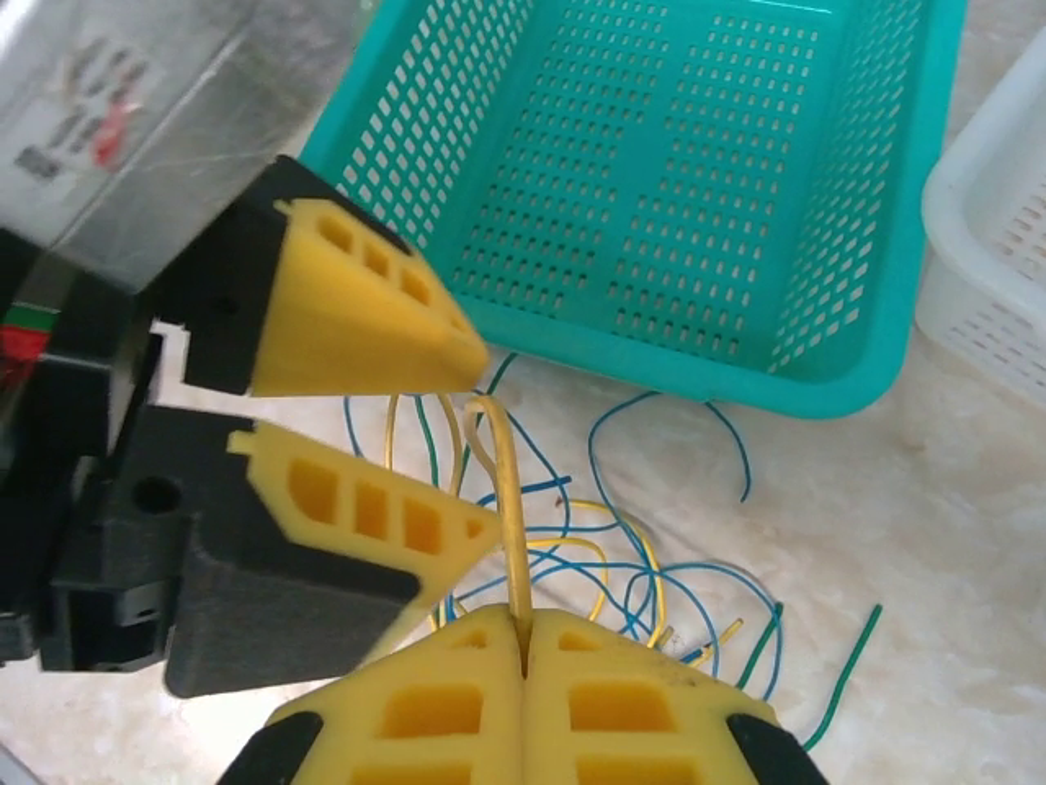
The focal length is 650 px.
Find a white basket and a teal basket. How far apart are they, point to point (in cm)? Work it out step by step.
White basket: pixel (960, 211), depth ≈ 24.1 cm
Teal basket: pixel (662, 195), depth ≈ 37.9 cm
Difference in the image plane ≈ 9.7 cm
Depth difference = 37.9 - 24.1 = 13.8 cm
Straight-line distance = sqrt(difference in the image plane^2 + depth difference^2) = sqrt(9.7^2 + 13.8^2) = 16.9 cm
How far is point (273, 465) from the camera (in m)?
0.099
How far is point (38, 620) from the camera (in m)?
0.096
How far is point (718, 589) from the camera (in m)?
0.308
